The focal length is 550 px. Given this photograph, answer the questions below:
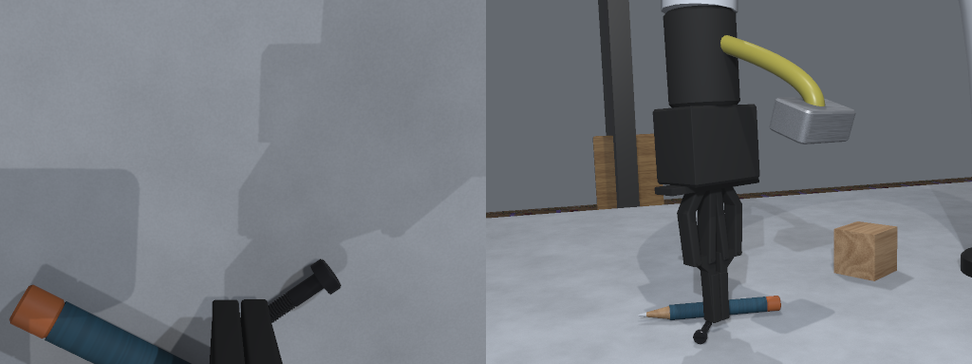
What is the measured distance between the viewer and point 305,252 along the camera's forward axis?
0.18 m

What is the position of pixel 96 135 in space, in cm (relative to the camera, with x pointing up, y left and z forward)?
(1.5, 4.5, 16.8)

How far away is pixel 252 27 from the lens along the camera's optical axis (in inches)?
6.34

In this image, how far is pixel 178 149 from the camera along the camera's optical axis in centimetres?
17.1

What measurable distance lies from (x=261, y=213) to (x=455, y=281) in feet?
0.24

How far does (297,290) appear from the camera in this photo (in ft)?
0.59

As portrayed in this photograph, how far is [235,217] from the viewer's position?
0.18 metres

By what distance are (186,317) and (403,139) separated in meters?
0.09

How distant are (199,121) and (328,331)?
3.45 inches

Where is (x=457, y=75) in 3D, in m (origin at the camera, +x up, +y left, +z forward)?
(0.032, -0.065, 0.169)

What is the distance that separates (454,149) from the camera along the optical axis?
177 mm

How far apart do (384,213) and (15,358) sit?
0.450 ft

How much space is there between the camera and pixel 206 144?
0.17m

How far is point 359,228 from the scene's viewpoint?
0.18 metres

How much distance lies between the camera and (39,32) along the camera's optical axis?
157 millimetres

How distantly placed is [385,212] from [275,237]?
3.7 centimetres

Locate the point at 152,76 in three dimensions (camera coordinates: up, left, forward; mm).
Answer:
(32, 27, 163)
